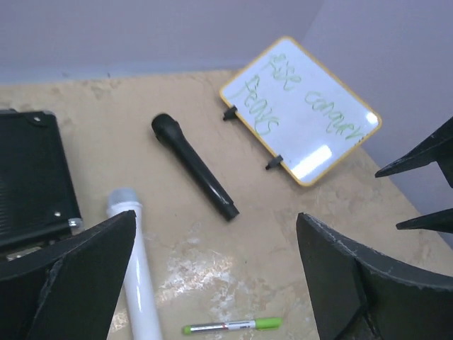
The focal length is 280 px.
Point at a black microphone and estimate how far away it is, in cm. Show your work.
Position in the image: (167, 130)
Edge pixels: (156, 115), (230, 219)
Apparent span = sqrt((230 - 156)**2 + (219 - 115)**2) = 128 px
Actual span ~ 22.9 cm
Distance from the camera = focal length * actual span / apparent span = 280 * 22.9 / 128 = 50.1 cm
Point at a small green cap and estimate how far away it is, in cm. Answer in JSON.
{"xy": [186, 329], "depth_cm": 35.6}
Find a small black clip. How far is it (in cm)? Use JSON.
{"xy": [276, 161], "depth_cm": 55.6}
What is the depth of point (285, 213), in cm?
52.7
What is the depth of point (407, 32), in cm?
63.6
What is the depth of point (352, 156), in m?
0.712
